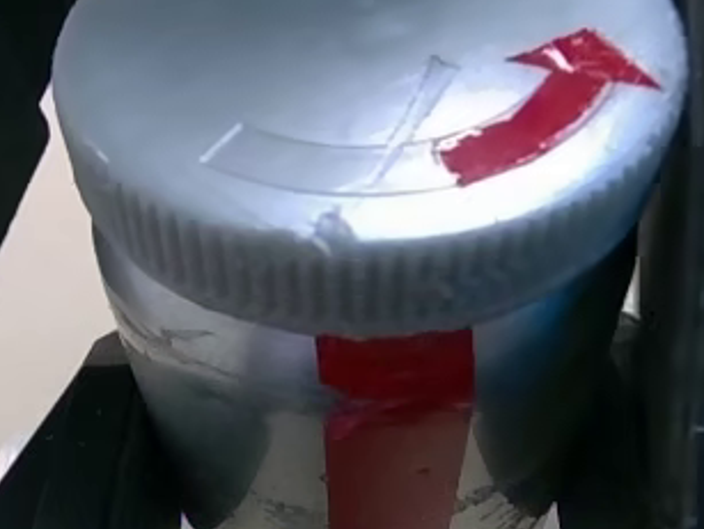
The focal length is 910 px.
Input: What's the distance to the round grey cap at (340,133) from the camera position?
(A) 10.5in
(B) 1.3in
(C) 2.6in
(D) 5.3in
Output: (C)
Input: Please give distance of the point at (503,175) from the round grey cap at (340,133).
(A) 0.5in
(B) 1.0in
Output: (A)
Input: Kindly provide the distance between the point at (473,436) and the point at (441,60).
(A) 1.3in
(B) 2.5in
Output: (A)
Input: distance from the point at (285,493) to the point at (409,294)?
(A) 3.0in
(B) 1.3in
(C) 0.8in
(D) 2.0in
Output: (B)
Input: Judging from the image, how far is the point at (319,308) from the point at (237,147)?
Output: 0.5in
